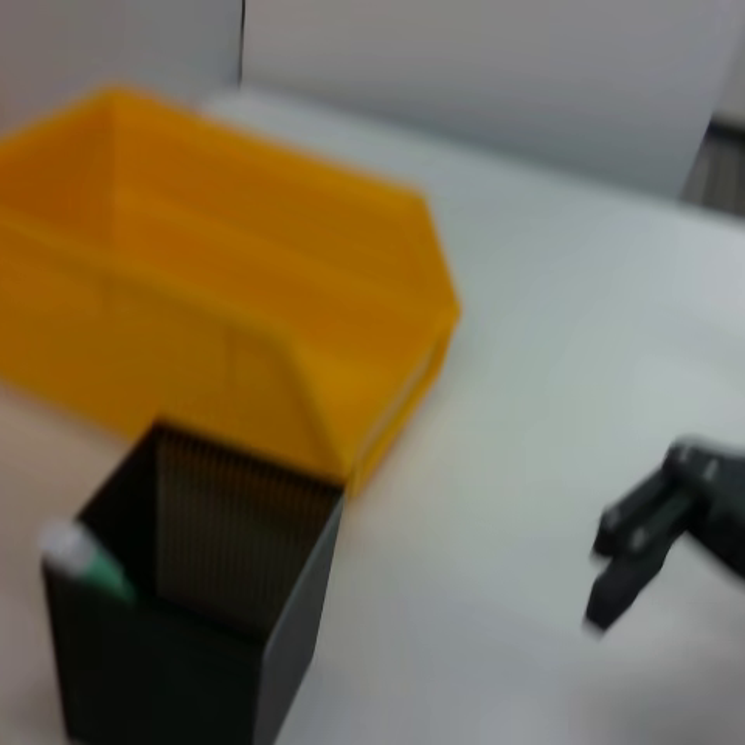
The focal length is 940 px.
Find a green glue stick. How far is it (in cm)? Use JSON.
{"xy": [73, 551], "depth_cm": 28.1}
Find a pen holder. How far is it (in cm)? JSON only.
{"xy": [221, 536], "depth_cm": 33.9}
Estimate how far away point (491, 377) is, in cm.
53.9
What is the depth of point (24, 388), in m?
0.47
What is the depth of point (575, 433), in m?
0.51
